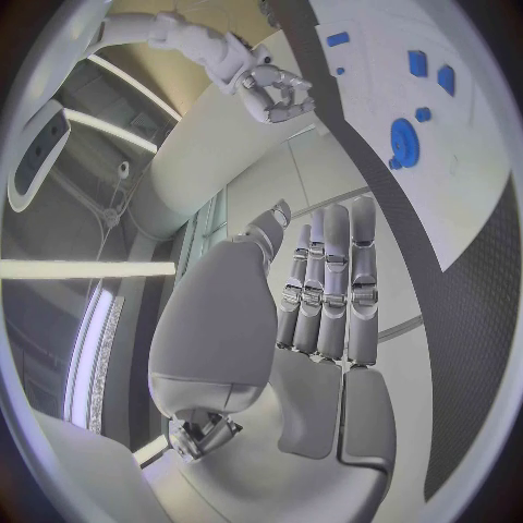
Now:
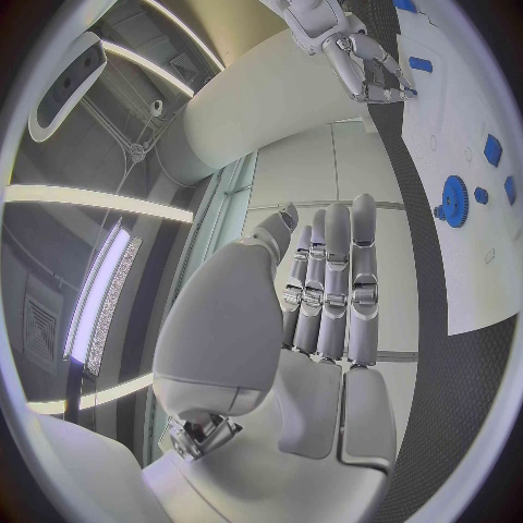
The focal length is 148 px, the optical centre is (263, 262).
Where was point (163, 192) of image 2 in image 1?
[143, 250]
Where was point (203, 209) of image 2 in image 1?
[184, 257]
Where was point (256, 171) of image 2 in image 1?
[228, 207]
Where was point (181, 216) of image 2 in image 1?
[163, 269]
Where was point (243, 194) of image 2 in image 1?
[220, 232]
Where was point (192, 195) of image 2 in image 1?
[171, 247]
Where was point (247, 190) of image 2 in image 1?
[224, 227]
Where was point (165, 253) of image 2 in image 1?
[154, 311]
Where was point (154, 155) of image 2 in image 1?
[128, 217]
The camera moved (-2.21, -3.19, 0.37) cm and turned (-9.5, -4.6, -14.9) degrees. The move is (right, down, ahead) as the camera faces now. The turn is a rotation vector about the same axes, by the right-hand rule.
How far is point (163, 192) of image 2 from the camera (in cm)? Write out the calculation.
Same point in image 1: (143, 250)
Lens distortion: too large to triangulate
Depth by eye ~ 152.9 cm
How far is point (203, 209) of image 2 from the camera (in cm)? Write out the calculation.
Same point in image 1: (184, 257)
Lens distortion: too large to triangulate
Depth by eye ~ 169.1 cm
